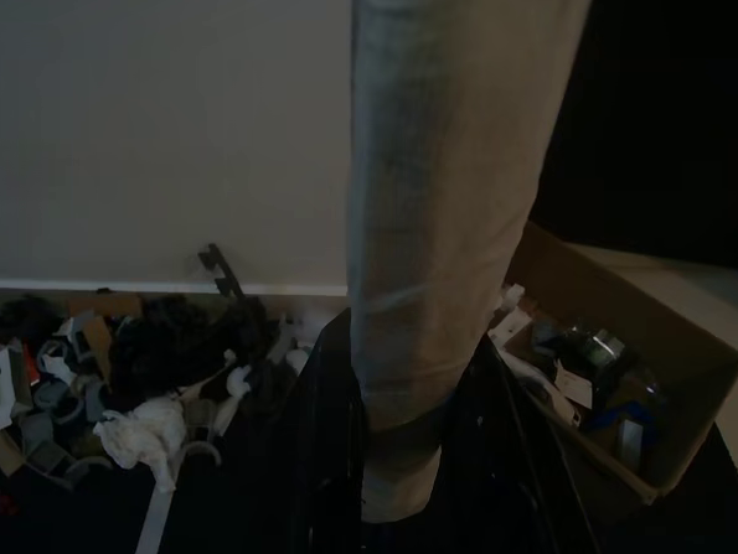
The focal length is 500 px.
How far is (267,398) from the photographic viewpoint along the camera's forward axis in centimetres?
52.2

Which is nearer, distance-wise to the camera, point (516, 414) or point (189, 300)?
point (516, 414)

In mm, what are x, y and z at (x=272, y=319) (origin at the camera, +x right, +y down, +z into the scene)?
(-114, 49, 587)

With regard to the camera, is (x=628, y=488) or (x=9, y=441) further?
(x=9, y=441)

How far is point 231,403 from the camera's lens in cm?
53.9

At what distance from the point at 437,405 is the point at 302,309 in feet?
1.69

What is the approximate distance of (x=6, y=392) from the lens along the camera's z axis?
52.0 cm

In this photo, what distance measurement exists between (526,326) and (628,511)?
0.22 m

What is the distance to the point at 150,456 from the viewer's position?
49.2 cm

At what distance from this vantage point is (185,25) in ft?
1.18

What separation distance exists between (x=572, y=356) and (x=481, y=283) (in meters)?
0.53

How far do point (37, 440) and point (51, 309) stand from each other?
15.1cm

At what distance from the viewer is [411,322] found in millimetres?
61

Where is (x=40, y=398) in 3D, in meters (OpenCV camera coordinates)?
(-0.355, 0.131, 0.531)

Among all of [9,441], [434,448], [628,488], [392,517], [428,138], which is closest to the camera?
[428,138]

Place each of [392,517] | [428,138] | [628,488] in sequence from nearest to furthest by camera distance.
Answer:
[428,138]
[392,517]
[628,488]

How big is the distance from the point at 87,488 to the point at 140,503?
0.190ft

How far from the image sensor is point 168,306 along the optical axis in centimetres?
56.3

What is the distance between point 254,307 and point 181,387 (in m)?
0.12

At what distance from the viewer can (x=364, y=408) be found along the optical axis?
0.234 feet

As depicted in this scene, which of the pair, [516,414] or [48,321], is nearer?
[516,414]

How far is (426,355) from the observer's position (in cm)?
6.5

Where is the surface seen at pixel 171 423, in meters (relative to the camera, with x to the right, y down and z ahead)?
(-0.203, 0.150, 0.509)
